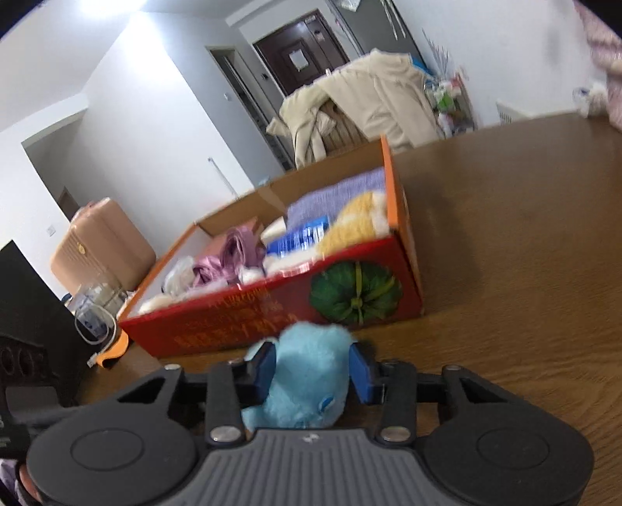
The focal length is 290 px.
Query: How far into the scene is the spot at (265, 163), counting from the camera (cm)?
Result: About 304.9cm from the camera.
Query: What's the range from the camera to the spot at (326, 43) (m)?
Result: Maybe 3.190m.
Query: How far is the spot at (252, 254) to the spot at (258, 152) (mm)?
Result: I get 3077mm.
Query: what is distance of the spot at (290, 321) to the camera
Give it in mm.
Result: Its depth is about 207mm.
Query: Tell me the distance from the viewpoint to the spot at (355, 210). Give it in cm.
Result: About 22.3cm.
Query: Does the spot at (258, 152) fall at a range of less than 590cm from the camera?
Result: Yes.
